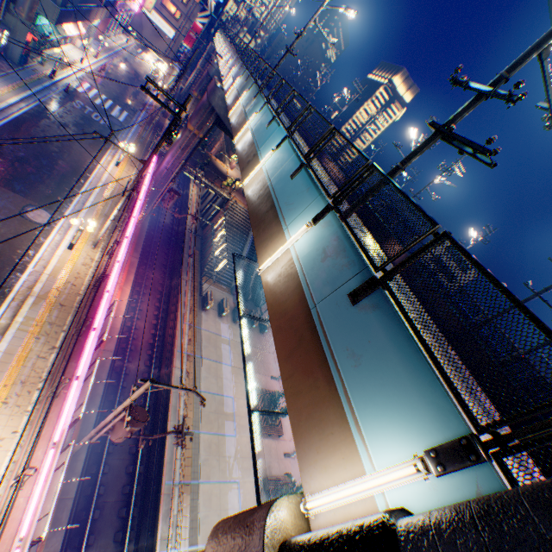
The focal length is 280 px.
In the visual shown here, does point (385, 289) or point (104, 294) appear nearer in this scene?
point (385, 289)

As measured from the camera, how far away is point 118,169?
871 inches

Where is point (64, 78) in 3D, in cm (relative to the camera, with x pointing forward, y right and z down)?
(2495, -1914, -1782)

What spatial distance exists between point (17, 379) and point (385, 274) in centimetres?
1286

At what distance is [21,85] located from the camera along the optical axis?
20016 millimetres

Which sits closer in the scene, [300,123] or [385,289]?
[385,289]

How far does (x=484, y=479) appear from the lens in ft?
9.21

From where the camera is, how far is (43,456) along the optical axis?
27.7ft

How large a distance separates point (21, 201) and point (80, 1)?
24.9 meters

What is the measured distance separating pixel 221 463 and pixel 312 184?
805 inches

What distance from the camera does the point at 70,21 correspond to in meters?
22.1

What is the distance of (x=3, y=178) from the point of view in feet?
48.1

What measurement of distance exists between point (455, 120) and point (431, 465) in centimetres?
630

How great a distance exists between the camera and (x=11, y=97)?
18625mm

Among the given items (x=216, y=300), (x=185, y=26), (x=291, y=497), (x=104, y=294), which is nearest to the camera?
(x=291, y=497)

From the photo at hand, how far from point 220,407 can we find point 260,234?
1874 cm

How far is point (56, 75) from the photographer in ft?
79.6

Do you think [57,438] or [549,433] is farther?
[57,438]

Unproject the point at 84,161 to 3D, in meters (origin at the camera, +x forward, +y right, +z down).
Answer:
(20.16, -13.95, -8.35)

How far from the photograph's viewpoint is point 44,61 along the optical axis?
23484 mm

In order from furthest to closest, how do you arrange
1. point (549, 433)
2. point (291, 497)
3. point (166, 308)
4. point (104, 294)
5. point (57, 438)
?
point (166, 308), point (104, 294), point (57, 438), point (291, 497), point (549, 433)

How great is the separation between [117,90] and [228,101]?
66.6ft

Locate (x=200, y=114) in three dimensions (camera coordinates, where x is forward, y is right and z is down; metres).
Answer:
(24.91, -6.81, -14.59)
